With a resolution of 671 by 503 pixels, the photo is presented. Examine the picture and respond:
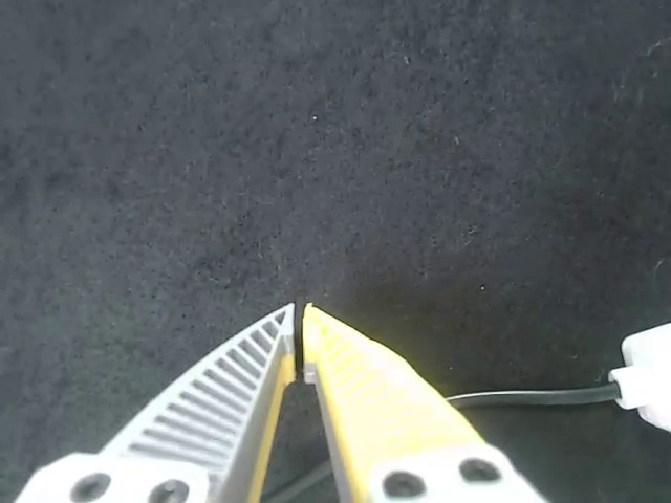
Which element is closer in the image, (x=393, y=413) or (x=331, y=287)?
(x=393, y=413)

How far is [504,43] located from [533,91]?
1.8 cm

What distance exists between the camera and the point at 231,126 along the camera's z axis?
153 mm

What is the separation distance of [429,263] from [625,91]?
3.21 inches

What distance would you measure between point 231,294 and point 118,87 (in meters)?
0.07

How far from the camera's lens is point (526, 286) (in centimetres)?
15.1

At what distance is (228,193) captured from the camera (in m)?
0.15

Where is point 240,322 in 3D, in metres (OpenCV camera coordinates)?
(-0.027, 0.025, 0.154)

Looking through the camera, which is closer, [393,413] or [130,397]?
[393,413]

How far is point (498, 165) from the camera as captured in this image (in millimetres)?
151

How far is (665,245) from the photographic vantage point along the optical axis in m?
0.15

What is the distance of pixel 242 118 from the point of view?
15.2 centimetres

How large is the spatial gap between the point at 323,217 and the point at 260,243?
0.072 feet

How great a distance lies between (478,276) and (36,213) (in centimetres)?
14.3

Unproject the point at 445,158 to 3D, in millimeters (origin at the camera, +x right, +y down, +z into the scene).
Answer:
(38, -28, 151)

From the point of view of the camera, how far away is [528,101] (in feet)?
0.49

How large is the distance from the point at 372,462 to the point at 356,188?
9.1cm

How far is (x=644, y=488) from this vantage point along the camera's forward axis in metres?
0.15

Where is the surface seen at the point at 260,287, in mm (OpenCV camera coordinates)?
(-21, 13, 153)

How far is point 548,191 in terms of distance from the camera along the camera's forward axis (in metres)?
0.15
